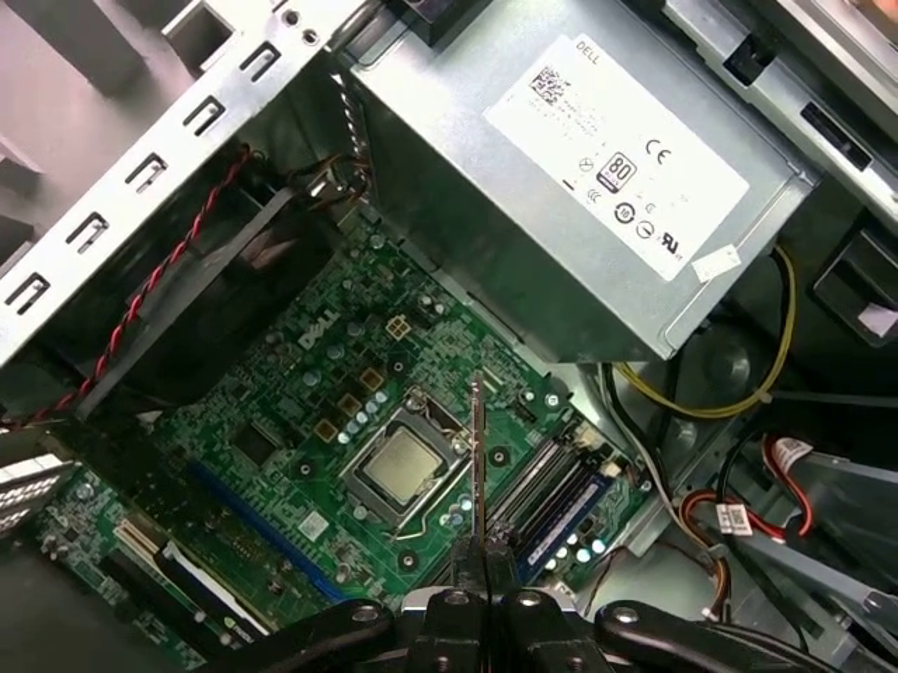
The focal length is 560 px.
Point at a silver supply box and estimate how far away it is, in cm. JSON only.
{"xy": [563, 154], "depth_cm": 17.3}
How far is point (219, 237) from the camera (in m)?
0.164
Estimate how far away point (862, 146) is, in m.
0.170
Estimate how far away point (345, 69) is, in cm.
17.0
